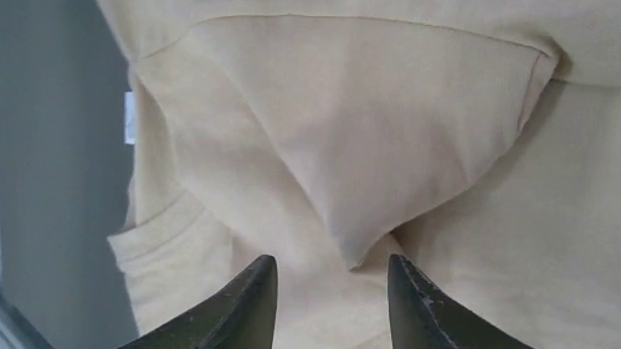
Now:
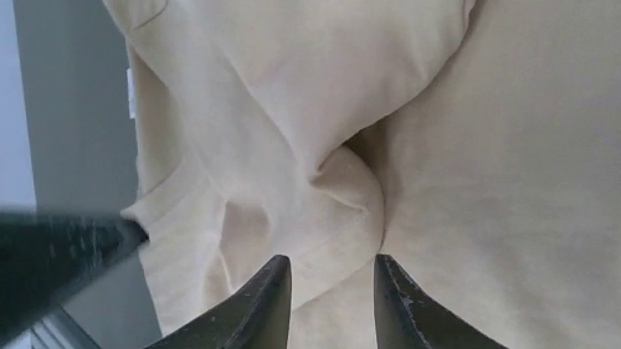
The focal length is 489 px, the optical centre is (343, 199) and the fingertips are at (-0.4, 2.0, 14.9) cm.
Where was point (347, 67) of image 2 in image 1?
[388, 151]
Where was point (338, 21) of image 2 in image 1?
[381, 102]
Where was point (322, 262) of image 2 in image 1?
[339, 328]
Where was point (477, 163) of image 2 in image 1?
[515, 263]
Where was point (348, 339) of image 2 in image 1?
out of view
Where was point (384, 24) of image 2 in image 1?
[432, 116]
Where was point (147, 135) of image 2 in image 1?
[145, 164]
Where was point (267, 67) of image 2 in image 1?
[297, 129]
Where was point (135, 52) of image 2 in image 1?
[141, 81]
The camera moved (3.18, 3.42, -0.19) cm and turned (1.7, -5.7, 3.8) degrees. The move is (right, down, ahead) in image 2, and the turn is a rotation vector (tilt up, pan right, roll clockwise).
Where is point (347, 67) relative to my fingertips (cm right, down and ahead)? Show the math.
Match in image 1: (388, 151)
Lens distortion: small
Without the rotation = (388, 151) rotated by (-1.7, 5.7, -3.8) degrees = (435, 161)
Disparity in y = 161 - 67 = 94 px
Pixels from centre = 161 - 199 = -38 px
Depth = (focal length * move down - pixels from centre * move ahead) / disparity = (489 * 3.42 - (-38) * (-0.19)) / 94 = (1672.38 - 7.22) / 94 = 1665.16 / 94 = 17.7 cm
Right of the camera = (x - centre x) * depth / focal length = (347 - 343) * 17.7 / 489 = 0.1 cm
Down from the camera = (y - centre y) * depth / focal length = (67 - 199) * 17.7 / 489 = -4.8 cm
Offset = (right, down, depth) - fingertips = (0.1, -4.8, 17.7) - (-0.4, 2.0, 14.9) = (0.5, -6.8, 2.8) cm
Between the fingers? no
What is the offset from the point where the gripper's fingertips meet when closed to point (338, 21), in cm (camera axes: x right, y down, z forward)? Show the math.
Match in image 1: (381, 102)
Lens distortion: small
Without the rotation = (381, 102) rotated by (-1.7, 5.7, -3.8) degrees = (424, 112)
Disparity in y = 112 - 21 = 91 px
Pixels from centre = 112 - 199 = -87 px
Depth = (focal length * move down - pixels from centre * move ahead) / disparity = (489 * 3.42 - (-87) * (-0.19)) / 91 = (1672.38 - 16.53) / 91 = 1655.85 / 91 = 18.2 cm
Right of the camera = (x - centre x) * depth / focal length = (338 - 343) * 18.2 / 489 = -0.2 cm
Down from the camera = (y - centre y) * depth / focal length = (21 - 199) * 18.2 / 489 = -6.6 cm
Offset = (right, down, depth) - fingertips = (-0.2, -6.6, 18.2) - (-0.4, 2.0, 14.9) = (0.2, -8.6, 3.3) cm
Between the fingers? no
